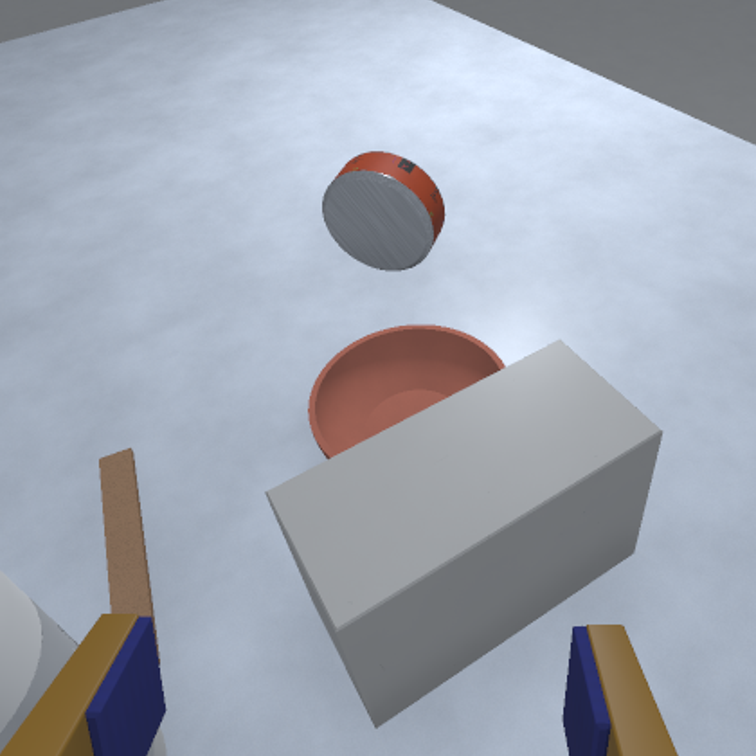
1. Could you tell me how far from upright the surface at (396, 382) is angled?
61°
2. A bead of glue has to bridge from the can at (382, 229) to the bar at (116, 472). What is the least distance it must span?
20.0 centimetres
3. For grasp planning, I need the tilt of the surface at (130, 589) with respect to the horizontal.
0°
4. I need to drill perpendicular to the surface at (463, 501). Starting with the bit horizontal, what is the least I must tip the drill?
90°
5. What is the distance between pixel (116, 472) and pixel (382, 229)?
23.1 centimetres
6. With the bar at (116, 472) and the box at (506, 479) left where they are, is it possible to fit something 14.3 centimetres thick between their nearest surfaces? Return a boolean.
false
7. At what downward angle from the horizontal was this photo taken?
47°
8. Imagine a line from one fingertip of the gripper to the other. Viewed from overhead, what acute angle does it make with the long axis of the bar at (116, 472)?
66°
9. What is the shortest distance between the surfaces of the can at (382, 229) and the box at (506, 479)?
18.0 centimetres
